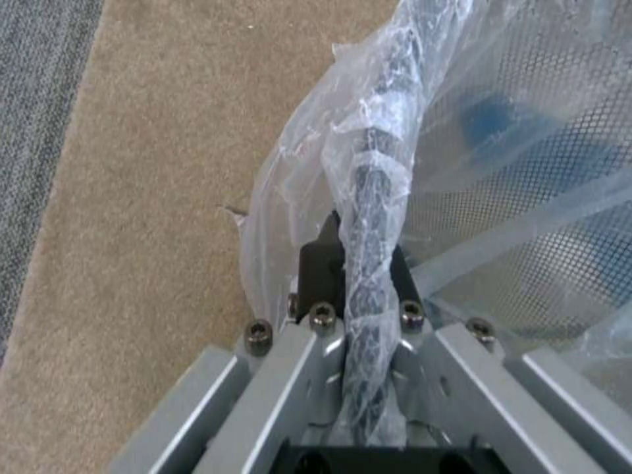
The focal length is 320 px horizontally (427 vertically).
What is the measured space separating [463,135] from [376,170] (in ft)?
0.565

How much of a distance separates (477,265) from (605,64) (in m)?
0.131

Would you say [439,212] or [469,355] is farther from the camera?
[439,212]

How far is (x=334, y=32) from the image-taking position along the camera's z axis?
423 millimetres

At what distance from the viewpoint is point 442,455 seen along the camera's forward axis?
6.4cm

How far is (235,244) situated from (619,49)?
0.334 metres

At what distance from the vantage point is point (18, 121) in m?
0.350

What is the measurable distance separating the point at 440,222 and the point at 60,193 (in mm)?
390

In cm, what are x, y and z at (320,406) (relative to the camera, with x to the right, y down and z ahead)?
(0.2, 3.8, 9.7)

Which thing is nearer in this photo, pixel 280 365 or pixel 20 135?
pixel 280 365

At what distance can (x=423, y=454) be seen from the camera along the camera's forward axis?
0.065m

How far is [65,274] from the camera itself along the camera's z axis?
13.04 inches

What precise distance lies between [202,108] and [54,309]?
0.736 feet

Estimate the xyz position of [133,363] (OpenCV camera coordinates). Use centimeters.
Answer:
(-19.0, 9.8, 33.4)

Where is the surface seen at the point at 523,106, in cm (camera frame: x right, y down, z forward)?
(14.3, -6.8, 21.5)

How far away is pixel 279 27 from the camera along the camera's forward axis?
411mm

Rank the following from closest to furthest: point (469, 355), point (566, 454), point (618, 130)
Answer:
point (566, 454)
point (469, 355)
point (618, 130)

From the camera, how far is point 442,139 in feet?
0.790

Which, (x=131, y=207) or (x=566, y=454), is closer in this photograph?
(x=566, y=454)

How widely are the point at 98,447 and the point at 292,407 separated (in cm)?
34.9

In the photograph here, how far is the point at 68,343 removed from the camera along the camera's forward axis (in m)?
0.326

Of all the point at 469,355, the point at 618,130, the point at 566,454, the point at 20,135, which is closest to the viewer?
the point at 566,454

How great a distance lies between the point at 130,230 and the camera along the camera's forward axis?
1.145 ft
